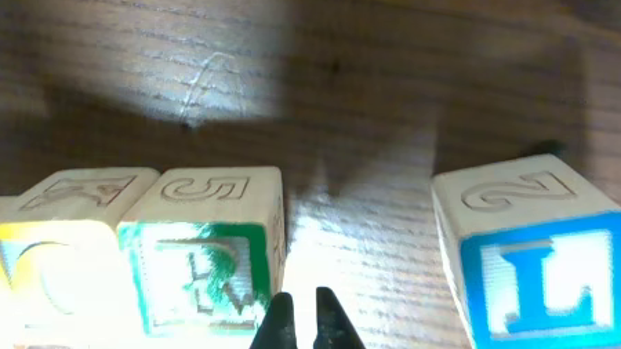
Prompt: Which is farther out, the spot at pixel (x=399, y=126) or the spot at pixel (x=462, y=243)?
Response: the spot at pixel (x=399, y=126)

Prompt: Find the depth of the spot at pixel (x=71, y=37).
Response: 10.2 centimetres

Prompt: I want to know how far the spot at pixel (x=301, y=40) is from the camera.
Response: 10.2 centimetres

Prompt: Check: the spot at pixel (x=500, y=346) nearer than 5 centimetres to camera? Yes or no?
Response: no

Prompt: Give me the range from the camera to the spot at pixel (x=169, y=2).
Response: 9.9 centimetres

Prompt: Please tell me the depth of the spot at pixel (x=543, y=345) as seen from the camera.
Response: 9.2 centimetres

